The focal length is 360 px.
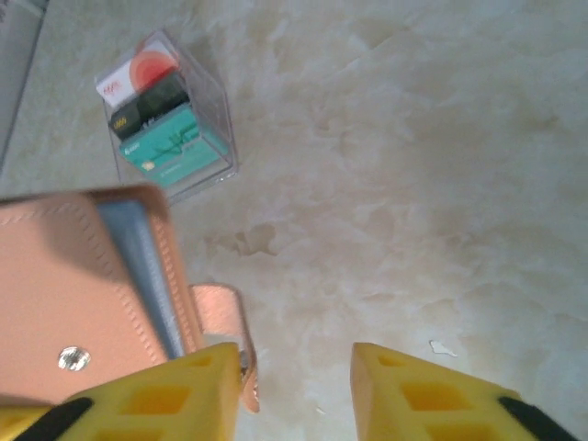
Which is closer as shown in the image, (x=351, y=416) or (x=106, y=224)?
(x=106, y=224)

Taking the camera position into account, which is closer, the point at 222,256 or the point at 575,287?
the point at 575,287

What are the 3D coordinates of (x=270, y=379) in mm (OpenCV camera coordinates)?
(-18, 117, 271)

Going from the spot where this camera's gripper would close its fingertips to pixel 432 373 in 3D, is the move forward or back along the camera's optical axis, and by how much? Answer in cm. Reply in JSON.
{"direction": "back", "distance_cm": 2.1}

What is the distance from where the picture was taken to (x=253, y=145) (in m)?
0.330

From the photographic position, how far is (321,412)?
0.248 m

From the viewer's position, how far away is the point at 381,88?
0.919ft

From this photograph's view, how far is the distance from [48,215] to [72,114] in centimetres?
50.6

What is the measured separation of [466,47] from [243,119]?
0.195 metres

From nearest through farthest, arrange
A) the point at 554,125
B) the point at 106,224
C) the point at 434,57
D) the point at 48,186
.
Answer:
1. the point at 106,224
2. the point at 554,125
3. the point at 434,57
4. the point at 48,186

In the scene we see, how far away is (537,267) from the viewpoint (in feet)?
0.678

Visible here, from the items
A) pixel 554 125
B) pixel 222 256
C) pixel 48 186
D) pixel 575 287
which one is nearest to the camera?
pixel 575 287

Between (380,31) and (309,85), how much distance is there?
0.071 metres

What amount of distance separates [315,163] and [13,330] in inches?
8.94

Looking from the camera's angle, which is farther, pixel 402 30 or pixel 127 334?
pixel 402 30

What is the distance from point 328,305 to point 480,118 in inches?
6.49

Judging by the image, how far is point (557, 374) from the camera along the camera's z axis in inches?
7.56

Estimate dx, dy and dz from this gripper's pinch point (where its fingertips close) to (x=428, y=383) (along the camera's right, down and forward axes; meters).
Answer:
(0.026, -0.004, -0.023)

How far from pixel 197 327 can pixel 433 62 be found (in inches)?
9.77

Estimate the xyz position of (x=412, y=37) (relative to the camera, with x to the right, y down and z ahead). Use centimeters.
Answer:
(9.2, -14.5, 27.7)

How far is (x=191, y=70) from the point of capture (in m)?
0.323

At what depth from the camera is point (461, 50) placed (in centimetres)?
25.6

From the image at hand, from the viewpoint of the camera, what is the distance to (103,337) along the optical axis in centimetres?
10.8

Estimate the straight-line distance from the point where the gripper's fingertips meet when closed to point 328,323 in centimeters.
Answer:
17.2

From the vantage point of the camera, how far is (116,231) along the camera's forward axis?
102 millimetres

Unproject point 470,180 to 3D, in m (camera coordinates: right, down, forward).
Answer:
(0.115, -0.029, 0.234)

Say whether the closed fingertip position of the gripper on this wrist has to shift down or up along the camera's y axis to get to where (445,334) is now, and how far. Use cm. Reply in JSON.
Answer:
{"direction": "down", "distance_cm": 3.3}
